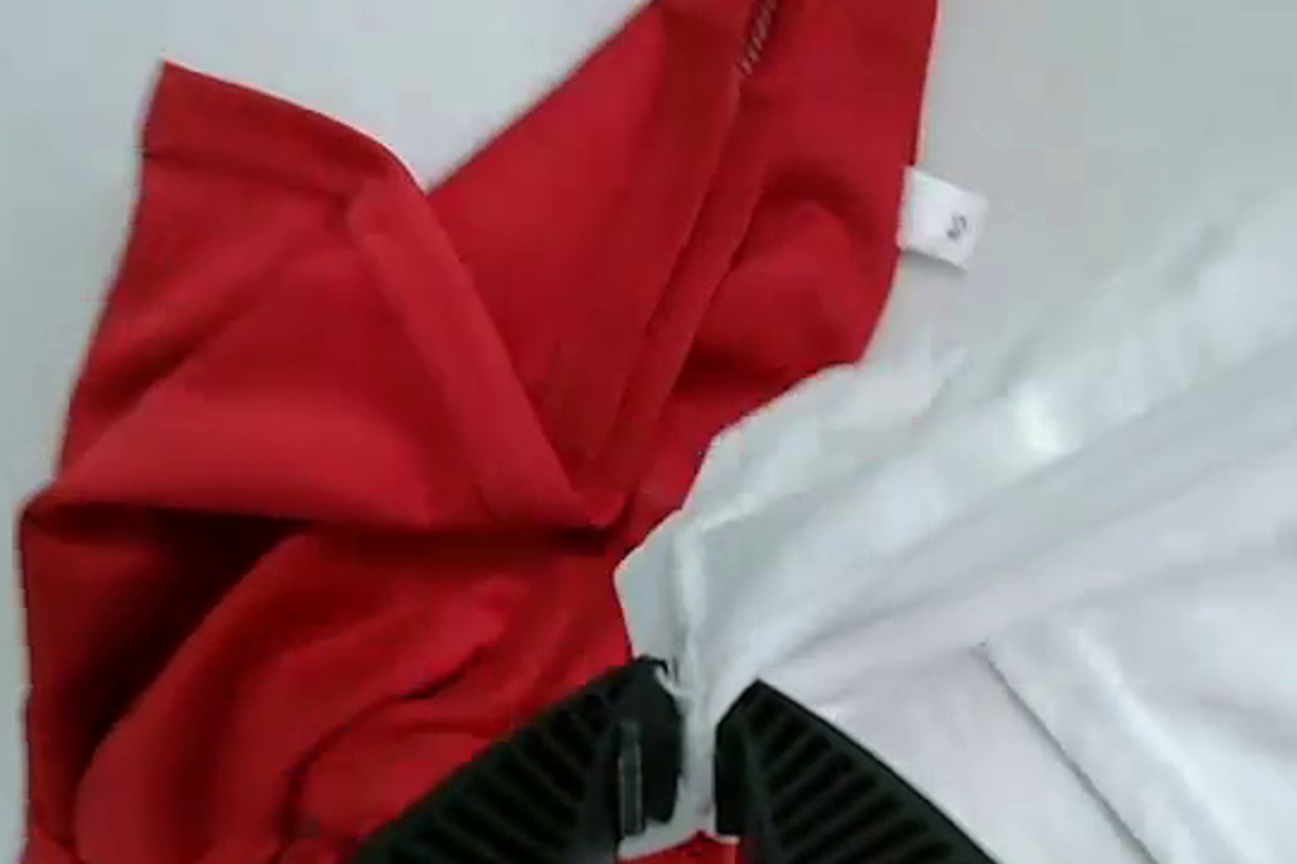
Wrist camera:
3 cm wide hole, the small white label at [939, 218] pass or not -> yes
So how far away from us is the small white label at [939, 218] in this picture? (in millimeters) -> 211 mm
